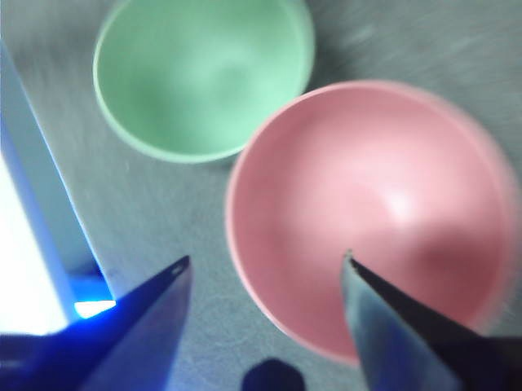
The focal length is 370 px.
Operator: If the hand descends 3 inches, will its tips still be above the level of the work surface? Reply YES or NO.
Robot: YES
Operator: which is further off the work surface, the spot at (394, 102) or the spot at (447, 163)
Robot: It's the spot at (394, 102).
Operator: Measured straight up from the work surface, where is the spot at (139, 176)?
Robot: Its height is 0 inches.
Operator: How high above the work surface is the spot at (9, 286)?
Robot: It's 0 inches up.
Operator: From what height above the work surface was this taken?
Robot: The camera is at 11 inches.
